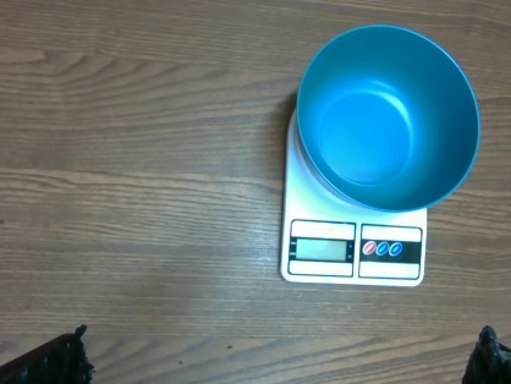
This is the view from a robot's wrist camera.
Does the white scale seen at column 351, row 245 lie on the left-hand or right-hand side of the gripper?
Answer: Right
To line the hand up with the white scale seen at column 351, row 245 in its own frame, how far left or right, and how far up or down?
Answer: Right 6.9 cm, then down 13.2 cm
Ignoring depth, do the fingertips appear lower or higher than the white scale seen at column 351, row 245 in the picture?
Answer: Lower
